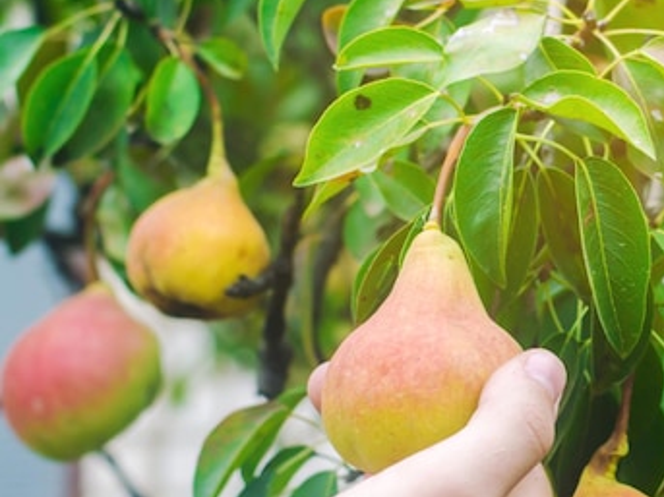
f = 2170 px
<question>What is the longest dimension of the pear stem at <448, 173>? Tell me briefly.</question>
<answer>Maybe 4.0 cm.</answer>
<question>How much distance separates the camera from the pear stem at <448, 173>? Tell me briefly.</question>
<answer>Around 83.7 cm.</answer>
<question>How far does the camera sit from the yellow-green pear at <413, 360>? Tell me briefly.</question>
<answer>The depth is 78.4 cm.</answer>
